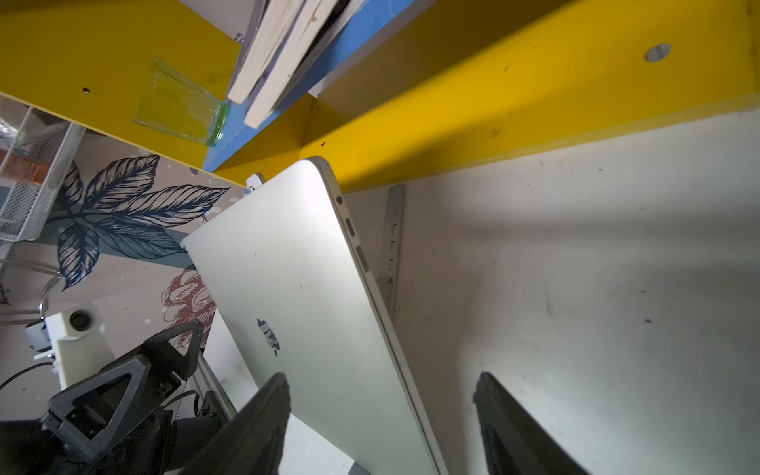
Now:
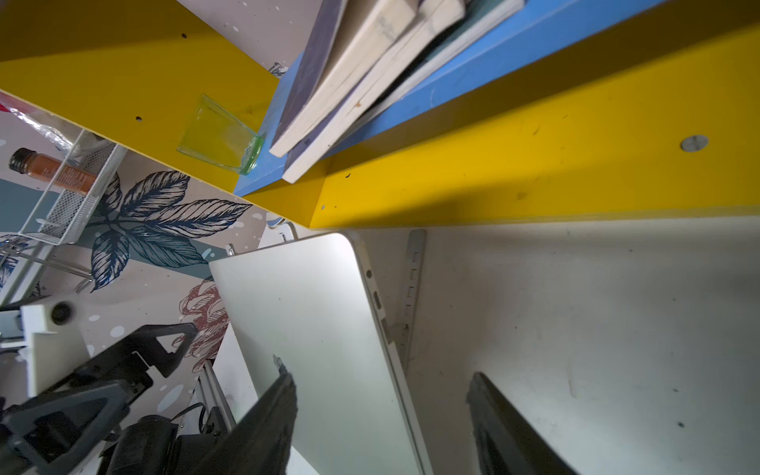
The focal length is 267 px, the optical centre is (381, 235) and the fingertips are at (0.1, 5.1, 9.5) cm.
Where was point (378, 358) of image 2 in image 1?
[357, 288]
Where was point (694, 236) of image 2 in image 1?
[659, 145]
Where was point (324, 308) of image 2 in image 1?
[300, 251]
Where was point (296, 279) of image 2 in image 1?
[269, 227]
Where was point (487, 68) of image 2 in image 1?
out of view
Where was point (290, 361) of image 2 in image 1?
[275, 321]
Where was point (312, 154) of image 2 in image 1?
[272, 88]
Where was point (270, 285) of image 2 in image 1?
[246, 243]
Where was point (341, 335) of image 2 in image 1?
[319, 274]
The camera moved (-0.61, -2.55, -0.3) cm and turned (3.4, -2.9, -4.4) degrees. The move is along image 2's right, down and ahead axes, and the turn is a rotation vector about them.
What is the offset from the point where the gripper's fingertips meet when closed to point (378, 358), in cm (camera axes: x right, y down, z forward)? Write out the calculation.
Match in image 1: (357, 288)
Lens distortion: small, but non-square pixels can throw off triangulation
Estimated depth ≈ 13.1 cm
Right of the camera ≈ -0.1 cm
Down from the camera ≈ 5.7 cm
Offset = (right, down, depth) − fingertips = (-0.1, 5.7, 13.1) − (0.1, 5.1, 9.5) = (-0.2, 0.6, 3.6) cm
Would the fingertips close on that exact spot? no
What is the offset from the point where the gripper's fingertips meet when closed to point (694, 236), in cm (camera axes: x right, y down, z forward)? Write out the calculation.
Match in image 1: (659, 145)
Lens distortion: small, but non-square pixels can throw off triangulation
Estimated depth ≈ 14.1 cm
Right of the camera = (x − centre x) × depth ÷ focal length = (694 − 381) × 14.1 ÷ 267 = 16.5 cm
Down from the camera = (y − centre y) × depth ÷ focal length = (236 − 235) × 14.1 ÷ 267 = 0.1 cm
Offset = (right, down, depth) − fingertips = (16.5, 0.1, 14.1) − (0.1, 5.1, 9.5) = (16.4, -5.0, 4.6) cm
Would the fingertips close on that exact spot? no
